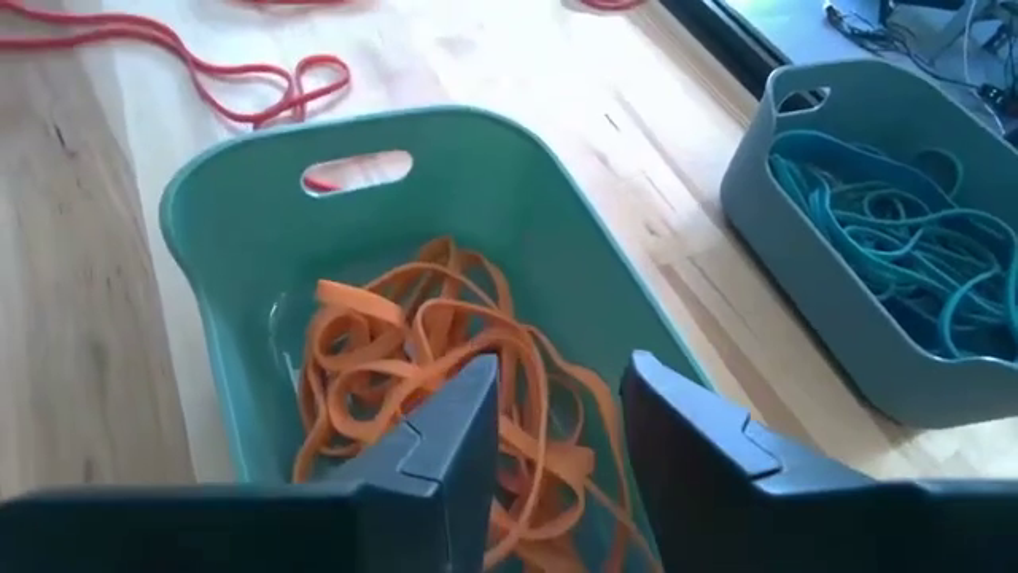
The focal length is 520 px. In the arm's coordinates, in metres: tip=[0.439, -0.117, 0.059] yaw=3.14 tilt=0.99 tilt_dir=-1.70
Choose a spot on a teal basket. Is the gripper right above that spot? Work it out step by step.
Teal basket: pixel (240, 209)
Where the gripper would land: (531, 434)
Offset right in the image ≈ -0.084 m
Offset up in the image ≈ 0.051 m
Image right, in the arm's axes = (cos(yaw), sin(yaw)) = (cos(3.14), sin(3.14)) = (-1.000, 0.002)
Image up, in the arm's axes = (-sin(yaw), cos(yaw)) = (-0.002, -1.000)
Move = offset right × image right + offset up × image up = -0.084 × (-1.000, 0.002) + 0.051 × (-0.002, -1.000) = (0.084, -0.051) m
Target = tip + move = (0.439, -0.117) + (0.084, -0.051) = (0.523, -0.168) m
Length of the move = √(0.084² + (-0.051)²) = 0.098 m
Lined up (within 0.02 m)? 0.098 ≥ 0.02, so no
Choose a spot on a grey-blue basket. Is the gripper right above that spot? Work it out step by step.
Grey-blue basket: pixel (759, 158)
Where the gripper would land: (531, 434)
Offset right in the image ≈ 0.094 m
Offset up in the image ≈ 0.115 m
Image right, in the arm's axes = (cos(yaw), sin(yaw)) = (cos(3.14), sin(3.14)) = (-1.000, 0.002)
Image up, in the arm's axes = (-sin(yaw), cos(yaw)) = (-0.002, -1.000)
Move = offset right × image right + offset up × image up = 0.094 × (-1.000, 0.002) + 0.115 × (-0.002, -1.000) = (-0.094, -0.115) m
Target = tip + move = (0.439, -0.117) + (-0.094, -0.115) = (0.345, -0.232) m
Length of the move = √((-0.094)² + (-0.115)²) = 0.149 m
Lined up (within 0.02 m)? 0.149 ≥ 0.02, so no
